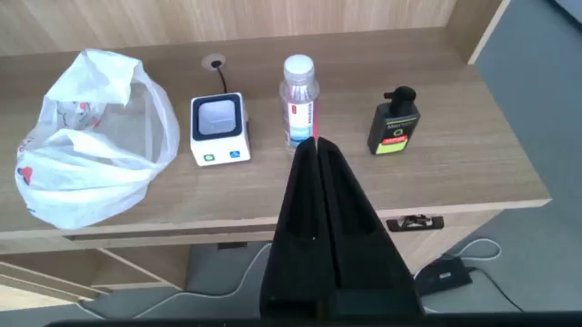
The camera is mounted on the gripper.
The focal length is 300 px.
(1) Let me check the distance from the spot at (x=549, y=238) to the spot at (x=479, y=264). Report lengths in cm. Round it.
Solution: 33cm.
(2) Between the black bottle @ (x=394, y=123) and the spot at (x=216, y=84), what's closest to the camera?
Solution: The black bottle @ (x=394, y=123).
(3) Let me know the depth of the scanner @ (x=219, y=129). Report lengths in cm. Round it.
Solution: 50cm.
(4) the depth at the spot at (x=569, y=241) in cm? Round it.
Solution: 120cm.
